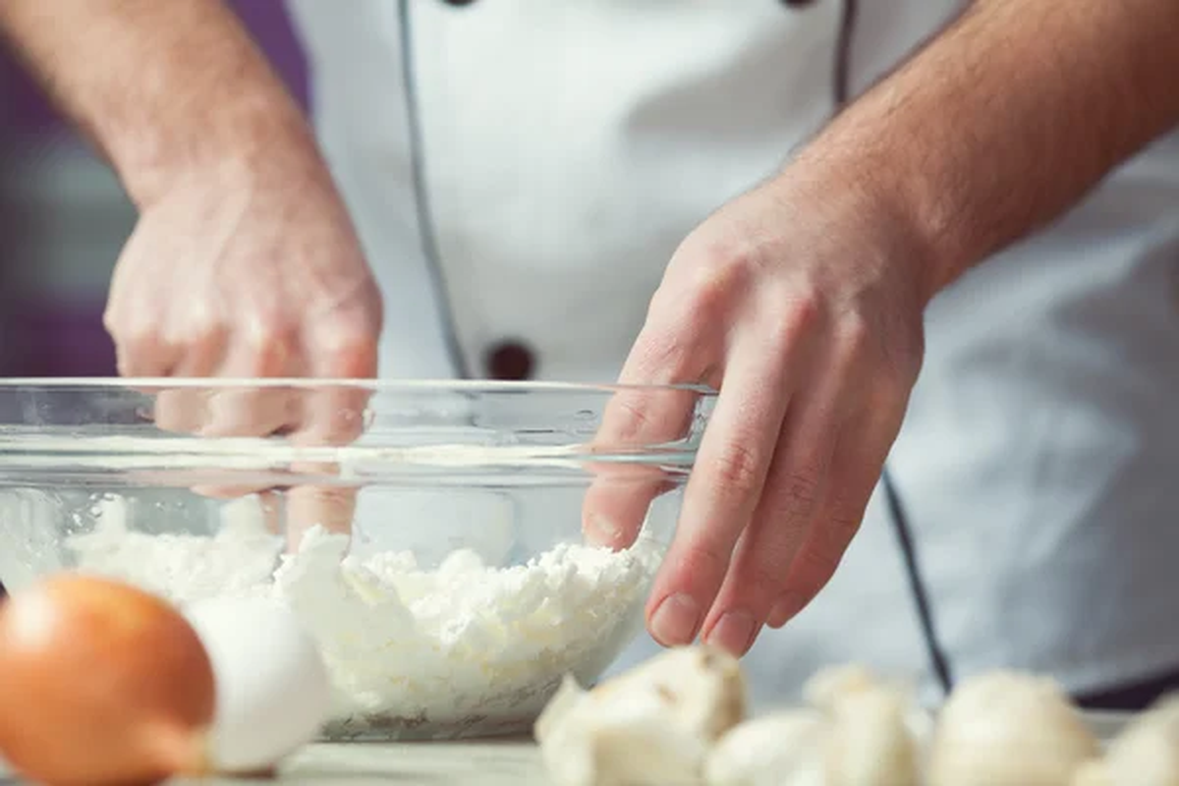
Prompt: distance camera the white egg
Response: 25.7 in.

